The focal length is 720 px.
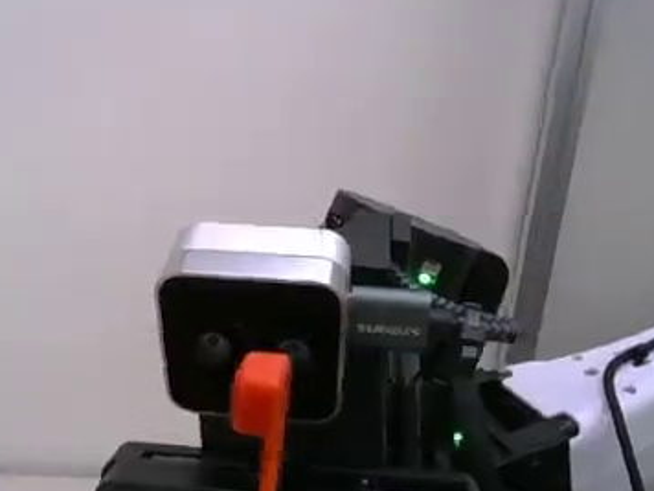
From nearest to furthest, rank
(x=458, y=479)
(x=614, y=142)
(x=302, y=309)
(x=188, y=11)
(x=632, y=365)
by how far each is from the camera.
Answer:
(x=302, y=309)
(x=458, y=479)
(x=632, y=365)
(x=188, y=11)
(x=614, y=142)

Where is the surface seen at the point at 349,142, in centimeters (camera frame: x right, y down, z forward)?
(2.7, -12.6, 89.8)

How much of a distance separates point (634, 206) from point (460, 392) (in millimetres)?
728

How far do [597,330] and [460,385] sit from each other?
750 mm

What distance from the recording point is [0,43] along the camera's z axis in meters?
0.824

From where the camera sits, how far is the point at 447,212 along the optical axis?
93.3cm

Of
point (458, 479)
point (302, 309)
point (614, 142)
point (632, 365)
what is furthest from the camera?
point (614, 142)

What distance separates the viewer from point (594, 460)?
0.991 ft

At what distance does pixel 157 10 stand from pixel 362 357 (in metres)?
0.751

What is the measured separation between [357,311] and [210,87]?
2.435 feet

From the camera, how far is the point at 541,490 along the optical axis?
287mm

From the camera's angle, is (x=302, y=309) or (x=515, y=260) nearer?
(x=302, y=309)

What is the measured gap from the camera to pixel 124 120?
33.90 inches

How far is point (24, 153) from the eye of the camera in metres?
0.857

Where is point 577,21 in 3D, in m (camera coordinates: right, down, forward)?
(0.291, -0.260, 0.858)

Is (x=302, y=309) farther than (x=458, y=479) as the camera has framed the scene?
No

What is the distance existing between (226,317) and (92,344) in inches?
32.74

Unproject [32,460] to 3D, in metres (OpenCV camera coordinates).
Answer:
(-0.409, 0.298, 0.960)

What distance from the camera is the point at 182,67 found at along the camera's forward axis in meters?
0.853

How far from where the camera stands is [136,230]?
2.936 feet

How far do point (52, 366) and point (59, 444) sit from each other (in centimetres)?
11.7

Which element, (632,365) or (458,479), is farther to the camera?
(632,365)

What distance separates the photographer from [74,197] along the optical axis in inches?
34.51
